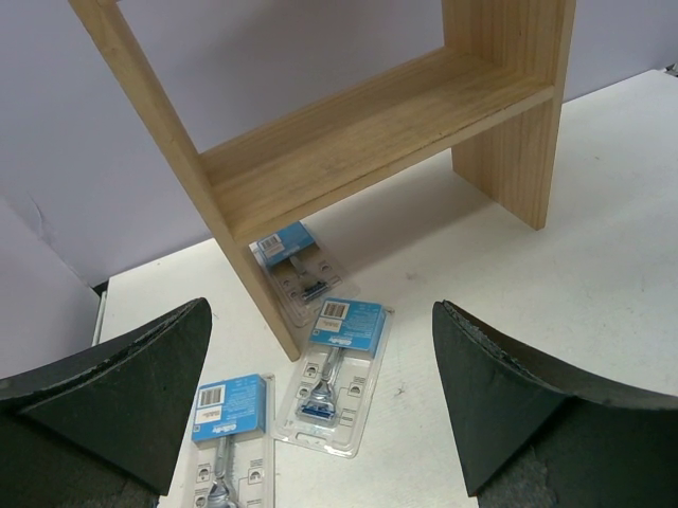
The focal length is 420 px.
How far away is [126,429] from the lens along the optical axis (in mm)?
90

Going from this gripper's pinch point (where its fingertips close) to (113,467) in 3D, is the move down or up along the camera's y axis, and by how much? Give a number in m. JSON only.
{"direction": "down", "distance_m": 0.026}

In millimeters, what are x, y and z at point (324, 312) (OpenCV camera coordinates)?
(-16, 71, 548)

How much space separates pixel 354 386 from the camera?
1.605ft

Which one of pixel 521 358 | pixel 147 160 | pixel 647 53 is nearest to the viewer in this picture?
pixel 521 358

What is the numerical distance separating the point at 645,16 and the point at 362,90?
0.569 m

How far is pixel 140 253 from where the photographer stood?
74.5cm

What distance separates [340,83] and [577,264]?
0.423m

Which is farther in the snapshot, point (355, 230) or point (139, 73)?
point (355, 230)

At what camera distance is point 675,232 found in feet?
1.726

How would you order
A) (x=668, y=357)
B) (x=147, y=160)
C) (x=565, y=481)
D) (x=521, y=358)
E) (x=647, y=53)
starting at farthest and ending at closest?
(x=647, y=53)
(x=147, y=160)
(x=668, y=357)
(x=521, y=358)
(x=565, y=481)

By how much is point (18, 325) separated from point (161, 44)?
16.58 inches

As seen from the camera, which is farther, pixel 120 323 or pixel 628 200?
pixel 120 323

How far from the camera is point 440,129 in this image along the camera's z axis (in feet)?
1.406

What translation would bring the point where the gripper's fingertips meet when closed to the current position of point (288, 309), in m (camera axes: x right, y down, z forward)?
(-0.063, 0.055, 0.445)

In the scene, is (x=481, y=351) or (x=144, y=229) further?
(x=144, y=229)

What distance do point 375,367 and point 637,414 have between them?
0.465 meters

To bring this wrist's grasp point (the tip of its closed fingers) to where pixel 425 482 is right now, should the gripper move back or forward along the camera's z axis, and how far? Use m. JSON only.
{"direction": "forward", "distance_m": 0.254}

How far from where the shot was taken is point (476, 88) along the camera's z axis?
0.470m

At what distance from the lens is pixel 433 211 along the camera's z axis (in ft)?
2.182

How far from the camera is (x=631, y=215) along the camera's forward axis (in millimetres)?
562

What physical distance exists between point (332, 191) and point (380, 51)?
33.7 cm

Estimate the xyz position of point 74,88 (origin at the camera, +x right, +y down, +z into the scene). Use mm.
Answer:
(-348, -227, 546)

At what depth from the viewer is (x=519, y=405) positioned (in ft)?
0.263

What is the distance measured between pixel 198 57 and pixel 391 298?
418mm

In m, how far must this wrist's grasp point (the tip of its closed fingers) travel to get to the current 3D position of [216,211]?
0.245

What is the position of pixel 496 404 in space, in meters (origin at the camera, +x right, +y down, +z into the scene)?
(0.035, 0.032, 0.091)
